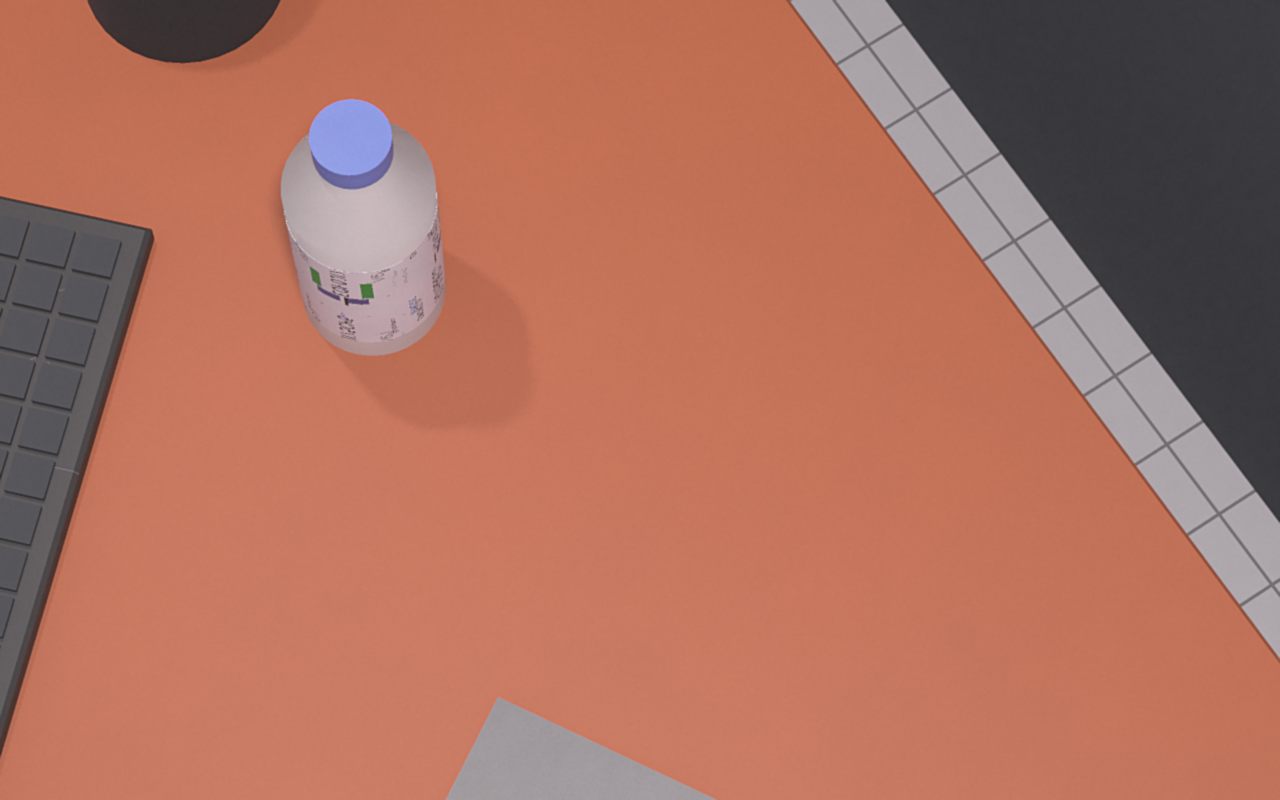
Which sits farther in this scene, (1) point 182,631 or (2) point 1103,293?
(2) point 1103,293

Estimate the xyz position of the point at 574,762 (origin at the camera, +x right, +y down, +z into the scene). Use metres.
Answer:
(-0.025, 0.138, 1.353)

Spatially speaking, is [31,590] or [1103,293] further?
[1103,293]

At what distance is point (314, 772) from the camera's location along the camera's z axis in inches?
53.31

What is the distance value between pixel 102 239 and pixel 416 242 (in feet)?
0.51

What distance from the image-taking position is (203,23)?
1.42m

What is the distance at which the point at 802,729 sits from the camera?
1363 millimetres

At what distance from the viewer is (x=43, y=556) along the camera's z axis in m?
1.37

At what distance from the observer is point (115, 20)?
56.48 inches

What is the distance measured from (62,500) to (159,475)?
4.1 cm

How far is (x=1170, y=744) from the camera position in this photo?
4.470 ft

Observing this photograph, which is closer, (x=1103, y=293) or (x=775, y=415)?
(x=775, y=415)

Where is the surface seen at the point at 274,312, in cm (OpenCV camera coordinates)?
(-14.6, -3.5, 141.8)

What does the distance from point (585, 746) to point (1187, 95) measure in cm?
62.3

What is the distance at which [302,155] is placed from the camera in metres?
1.31

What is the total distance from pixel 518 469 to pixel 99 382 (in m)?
0.17

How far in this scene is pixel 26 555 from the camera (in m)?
1.36
